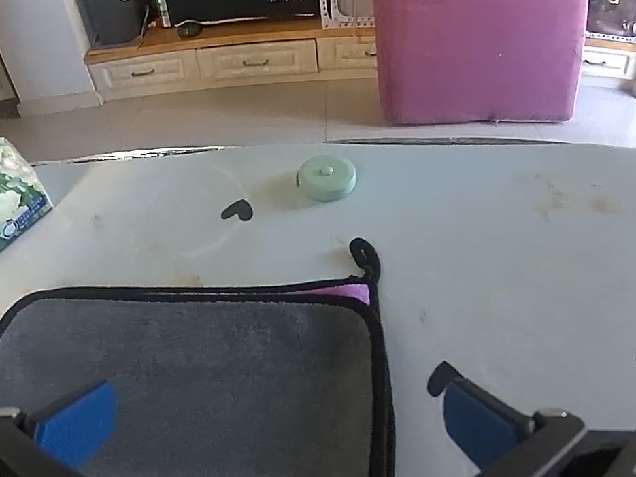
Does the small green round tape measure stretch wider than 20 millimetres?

yes

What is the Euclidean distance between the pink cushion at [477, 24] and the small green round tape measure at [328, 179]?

approx. 1367 millimetres

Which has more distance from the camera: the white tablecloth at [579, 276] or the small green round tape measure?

the small green round tape measure

